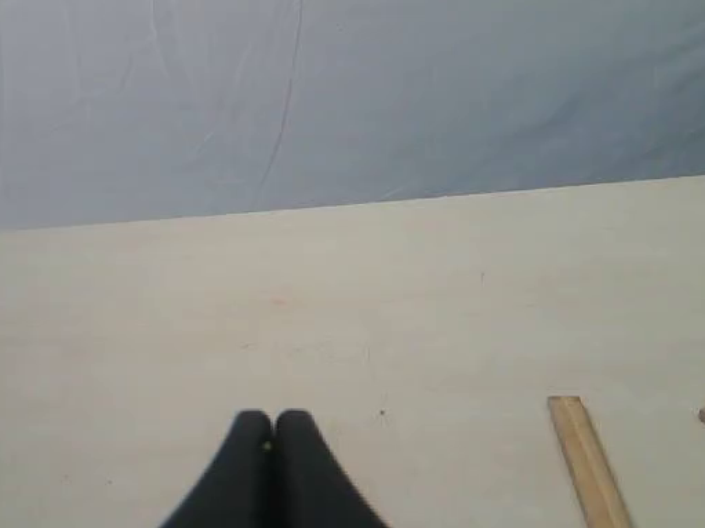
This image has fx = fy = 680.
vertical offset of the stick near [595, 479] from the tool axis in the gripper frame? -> down by 15.0 cm
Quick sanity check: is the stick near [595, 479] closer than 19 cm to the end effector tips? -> no
